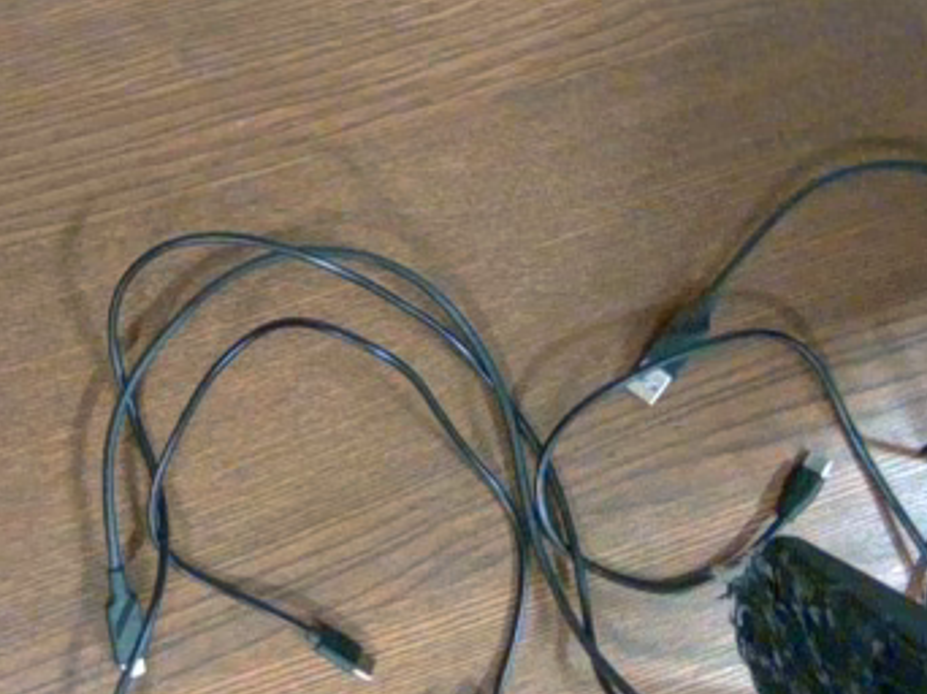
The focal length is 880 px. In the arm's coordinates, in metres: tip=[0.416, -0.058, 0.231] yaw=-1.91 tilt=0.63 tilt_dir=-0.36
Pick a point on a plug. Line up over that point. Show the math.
Plug: at (128, 624)
Going straight down, the gripper lands at: (329, 464)
Offset right in the image ≈ -0.072 m
Offset up in the image ≈ -0.057 m
Image right, in the arm's axes = (cos(yaw), sin(yaw)) = (cos(-1.91), sin(-1.91)) = (-0.333, -0.943)
Image up, in the arm's axes = (-sin(yaw), cos(yaw)) = (0.943, -0.333)
Move = offset right · image right + offset up · image up = -0.072 · (-0.333, -0.943) + (-0.057) · (0.943, -0.333) = (-0.030, 0.087) m
Goal = tip + move = (0.416, -0.058) + (-0.030, 0.087) = (0.386, 0.029) m
Distance to move = √((-0.030)² + 0.087²) = 0.092 m
Already lined up (within 0.02 m)? 0.092 ≥ 0.02, so no
